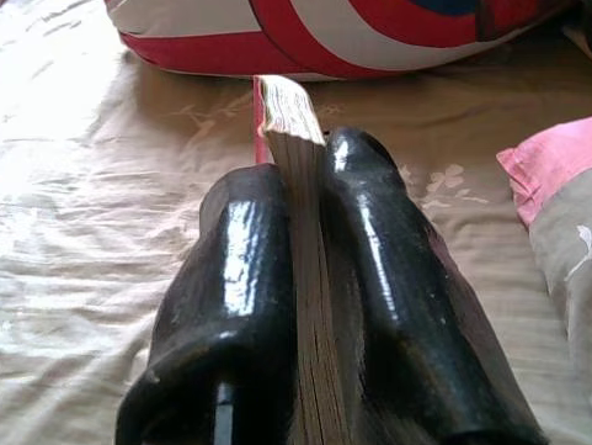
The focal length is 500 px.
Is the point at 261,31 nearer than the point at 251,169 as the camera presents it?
No

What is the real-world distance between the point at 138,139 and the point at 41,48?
0.352 meters

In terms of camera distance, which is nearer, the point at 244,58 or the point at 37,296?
the point at 37,296

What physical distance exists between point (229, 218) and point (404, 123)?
0.574 metres

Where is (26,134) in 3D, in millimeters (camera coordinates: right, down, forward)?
(-385, -124, 688)

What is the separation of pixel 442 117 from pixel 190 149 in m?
0.323

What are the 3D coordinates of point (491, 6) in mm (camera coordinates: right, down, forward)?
(225, -249, 554)

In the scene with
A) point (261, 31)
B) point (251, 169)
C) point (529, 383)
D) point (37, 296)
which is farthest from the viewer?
point (261, 31)

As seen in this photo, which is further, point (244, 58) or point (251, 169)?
point (244, 58)

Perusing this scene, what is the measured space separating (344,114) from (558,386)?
15.37 inches

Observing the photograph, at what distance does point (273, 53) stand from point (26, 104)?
0.404 meters

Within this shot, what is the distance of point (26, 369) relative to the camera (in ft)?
1.491

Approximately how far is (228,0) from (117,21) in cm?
19.2

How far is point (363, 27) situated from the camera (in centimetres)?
56.6

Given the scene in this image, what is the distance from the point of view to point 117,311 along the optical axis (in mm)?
486

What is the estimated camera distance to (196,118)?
2.194 ft

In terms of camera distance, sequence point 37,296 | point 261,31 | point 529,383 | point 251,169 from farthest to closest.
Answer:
point 261,31, point 37,296, point 529,383, point 251,169

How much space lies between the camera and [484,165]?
553 mm

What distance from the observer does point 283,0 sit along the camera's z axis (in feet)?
1.848

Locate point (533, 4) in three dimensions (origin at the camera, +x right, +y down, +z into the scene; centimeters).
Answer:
(28.0, -25.8, 56.7)

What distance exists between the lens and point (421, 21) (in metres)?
0.556

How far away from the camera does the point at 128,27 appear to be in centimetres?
66.3

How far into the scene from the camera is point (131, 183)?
0.602 meters
